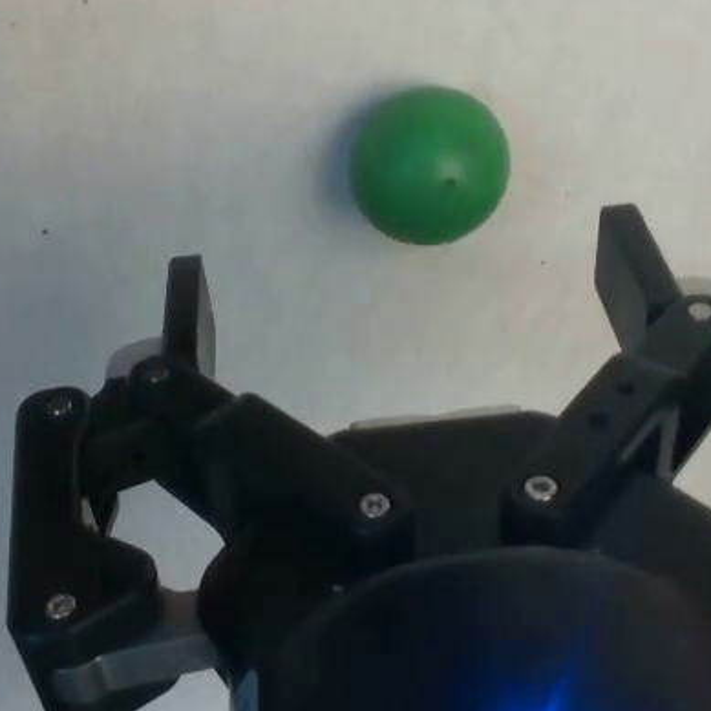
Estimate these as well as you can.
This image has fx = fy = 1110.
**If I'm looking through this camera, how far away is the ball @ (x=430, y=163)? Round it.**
30 cm

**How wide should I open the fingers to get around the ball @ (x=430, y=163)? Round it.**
4 cm

